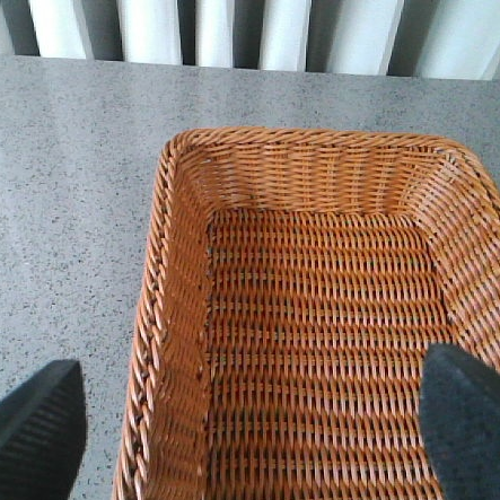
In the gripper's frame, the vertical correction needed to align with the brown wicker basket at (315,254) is 7.9 centimetres down.
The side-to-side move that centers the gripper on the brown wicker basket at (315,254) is 4.1 centimetres right.
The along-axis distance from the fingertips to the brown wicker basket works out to 29.3 centimetres.
